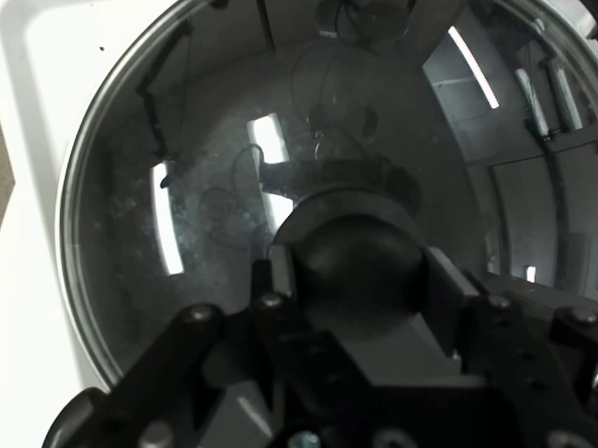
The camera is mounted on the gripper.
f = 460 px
Prompt: Need depth of the rounded black knob @ (361,252) from the camera. (in cm)
Response: Around 15.2 cm

Prompt: I want to know how far the surface at (580,170) is from the camera. (in cm)
Response: Around 20.6 cm

Prompt: Is the surface at (364,244) more in the foreground than the surface at (19,126)? Answer yes or no.
Response: Yes

Prompt: which is nearer, the surface at (374,196) or the surface at (405,396)
Response: The surface at (405,396)

Prompt: Checking: how far is the rounded black knob @ (361,252) from the surface at (19,126) in cm?
Response: Around 25.7 cm

Prompt: At what distance from the camera does the surface at (533,424) appear in cm?
Response: Around 7.9 cm

Prompt: Camera-to-surface at (188,408) range in cm?
Response: Around 9.7 cm

